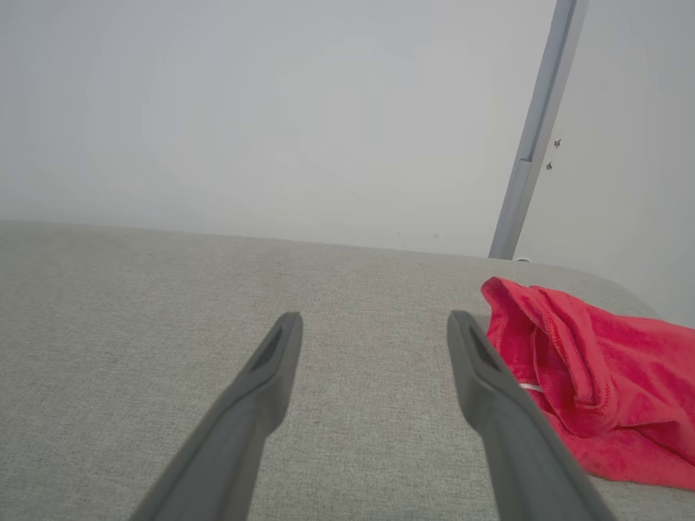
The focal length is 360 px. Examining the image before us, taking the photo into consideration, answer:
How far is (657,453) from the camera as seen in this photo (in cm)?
20.1

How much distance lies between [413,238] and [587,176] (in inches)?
12.90

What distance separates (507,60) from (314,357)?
0.501 metres

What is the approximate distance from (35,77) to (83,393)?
1.744 feet

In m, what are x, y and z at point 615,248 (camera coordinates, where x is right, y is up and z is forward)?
(0.526, 0.023, 0.664)

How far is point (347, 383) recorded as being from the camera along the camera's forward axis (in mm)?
249

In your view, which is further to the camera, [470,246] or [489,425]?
[470,246]

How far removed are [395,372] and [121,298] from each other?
245 mm

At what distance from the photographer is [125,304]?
0.312 meters

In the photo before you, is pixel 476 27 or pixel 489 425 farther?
pixel 476 27

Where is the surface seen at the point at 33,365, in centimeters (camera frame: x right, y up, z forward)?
(-21.8, -7.3, 25.3)

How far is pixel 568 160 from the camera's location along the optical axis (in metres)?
0.594

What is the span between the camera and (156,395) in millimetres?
236

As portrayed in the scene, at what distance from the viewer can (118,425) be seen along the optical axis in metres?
0.218

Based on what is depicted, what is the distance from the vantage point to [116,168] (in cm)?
58.4

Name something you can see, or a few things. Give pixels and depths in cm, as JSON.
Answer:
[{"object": "post", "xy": [533, 145], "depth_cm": 58.1}, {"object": "garment", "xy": [635, 383], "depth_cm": 21.1}]

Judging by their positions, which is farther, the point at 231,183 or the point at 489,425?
the point at 231,183

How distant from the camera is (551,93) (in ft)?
1.769
